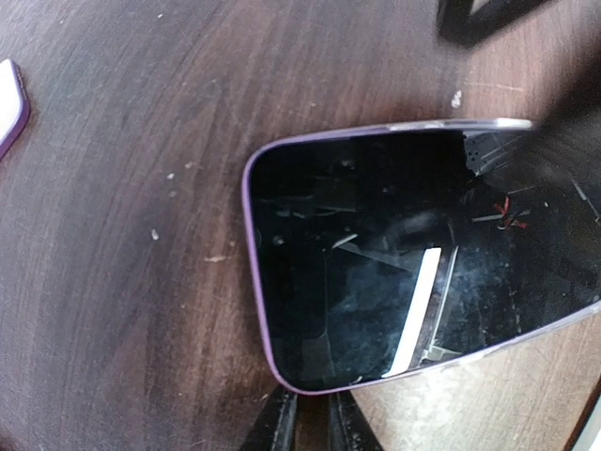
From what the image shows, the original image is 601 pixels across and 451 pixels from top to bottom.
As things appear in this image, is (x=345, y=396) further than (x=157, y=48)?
No

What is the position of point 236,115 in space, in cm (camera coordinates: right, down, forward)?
(-2.7, -4.4, 10.8)

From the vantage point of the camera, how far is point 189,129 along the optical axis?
0.354 feet

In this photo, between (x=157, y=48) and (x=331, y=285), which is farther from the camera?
(x=157, y=48)

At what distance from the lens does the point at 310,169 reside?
8.6 centimetres

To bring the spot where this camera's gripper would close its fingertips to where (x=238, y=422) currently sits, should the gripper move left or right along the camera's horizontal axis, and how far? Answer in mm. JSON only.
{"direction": "left", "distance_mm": 25}

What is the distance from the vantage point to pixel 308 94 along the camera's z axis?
0.108m

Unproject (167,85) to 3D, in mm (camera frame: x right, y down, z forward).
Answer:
(-58, -61, 111)

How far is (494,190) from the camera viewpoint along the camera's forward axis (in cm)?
8.8

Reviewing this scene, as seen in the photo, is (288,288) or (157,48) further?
(157,48)

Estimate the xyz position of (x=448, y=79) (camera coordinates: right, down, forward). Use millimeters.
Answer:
(56, -63, 108)

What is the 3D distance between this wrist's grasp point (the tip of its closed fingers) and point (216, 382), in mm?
33

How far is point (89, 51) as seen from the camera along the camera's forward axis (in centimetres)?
11.6

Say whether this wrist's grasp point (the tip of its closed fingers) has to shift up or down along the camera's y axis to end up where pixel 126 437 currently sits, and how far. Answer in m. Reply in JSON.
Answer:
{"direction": "down", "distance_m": 0.028}

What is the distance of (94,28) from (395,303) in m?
0.194

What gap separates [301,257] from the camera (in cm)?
8.4

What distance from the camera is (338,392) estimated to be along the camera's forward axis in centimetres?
8.1

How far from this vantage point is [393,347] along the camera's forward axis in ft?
0.267

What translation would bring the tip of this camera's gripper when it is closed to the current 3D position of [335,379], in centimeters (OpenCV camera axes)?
(0.6, -1.4, -1.3)

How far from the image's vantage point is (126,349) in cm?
9.8

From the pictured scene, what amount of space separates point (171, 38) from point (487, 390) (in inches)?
7.63

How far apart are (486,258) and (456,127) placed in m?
0.043

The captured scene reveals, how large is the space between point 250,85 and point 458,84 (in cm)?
8.3

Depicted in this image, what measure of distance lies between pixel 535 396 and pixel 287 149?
0.429ft

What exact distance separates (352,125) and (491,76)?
69 millimetres
